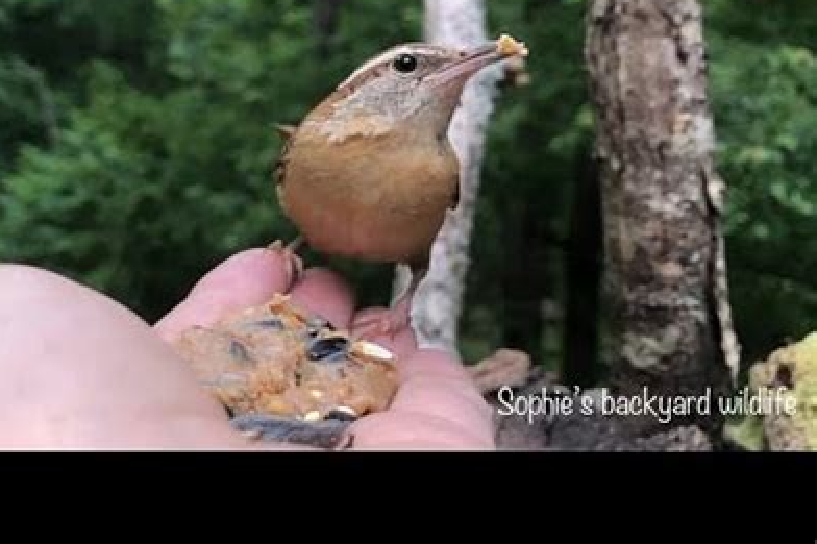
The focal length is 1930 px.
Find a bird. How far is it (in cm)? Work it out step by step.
Position in the image: (382, 163)
Edges: (359, 334), (436, 44)
Size in the image = √((436 − 359)² + (334 − 44)²) = 300 px
Real size ≈ 9.0 cm
Depth = focal length × real size ÷ size in the image = 1930 × 9.0 ÷ 300 = 57.9 cm
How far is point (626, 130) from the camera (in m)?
0.70
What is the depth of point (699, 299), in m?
0.69
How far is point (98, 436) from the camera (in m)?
0.44
